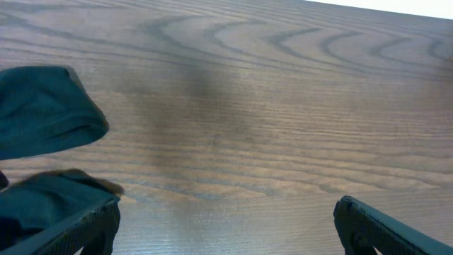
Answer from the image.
Which side would I find the dark garment at [52, 120] on relative to my fingers, left or right?
Left
What's the z-distance of the dark garment at [52, 120] from the camera?
260 millimeters
